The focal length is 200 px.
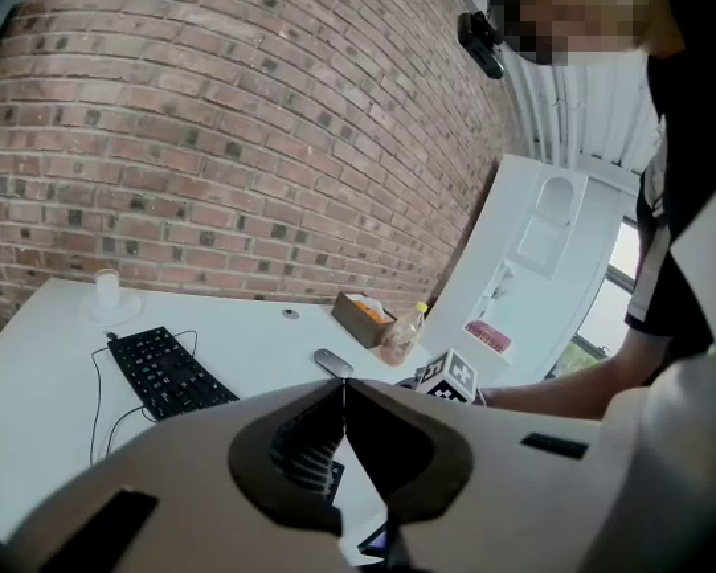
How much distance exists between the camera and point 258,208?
0.487 meters

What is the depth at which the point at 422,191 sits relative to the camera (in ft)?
2.743

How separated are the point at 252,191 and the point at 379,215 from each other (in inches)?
18.62

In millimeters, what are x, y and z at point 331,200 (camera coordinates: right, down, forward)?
(-83, -278, 607)

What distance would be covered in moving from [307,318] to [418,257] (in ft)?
2.324

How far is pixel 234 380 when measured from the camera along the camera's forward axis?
0.321m

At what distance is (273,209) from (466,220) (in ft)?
3.967

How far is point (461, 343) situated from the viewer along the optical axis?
1.194 m

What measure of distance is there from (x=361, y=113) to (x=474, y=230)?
1030mm

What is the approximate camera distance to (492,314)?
1.973m

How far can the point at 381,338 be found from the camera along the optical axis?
0.643 metres

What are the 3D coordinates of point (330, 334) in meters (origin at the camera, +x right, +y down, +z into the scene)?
(-0.087, 0.150, 0.614)

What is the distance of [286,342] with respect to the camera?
49.0 centimetres

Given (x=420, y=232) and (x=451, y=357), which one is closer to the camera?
(x=451, y=357)

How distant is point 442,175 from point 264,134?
32.19 inches

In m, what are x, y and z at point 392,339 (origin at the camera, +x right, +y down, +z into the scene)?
(0.101, 0.155, 0.573)

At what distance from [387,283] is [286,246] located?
22.39 inches

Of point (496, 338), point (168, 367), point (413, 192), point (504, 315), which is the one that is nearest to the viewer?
point (168, 367)

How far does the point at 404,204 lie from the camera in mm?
809

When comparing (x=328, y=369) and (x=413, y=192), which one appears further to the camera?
(x=413, y=192)

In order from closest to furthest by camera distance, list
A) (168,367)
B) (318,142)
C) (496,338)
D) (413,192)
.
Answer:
(168,367) → (318,142) → (413,192) → (496,338)

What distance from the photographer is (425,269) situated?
1178 mm

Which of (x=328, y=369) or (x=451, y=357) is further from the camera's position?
(x=328, y=369)
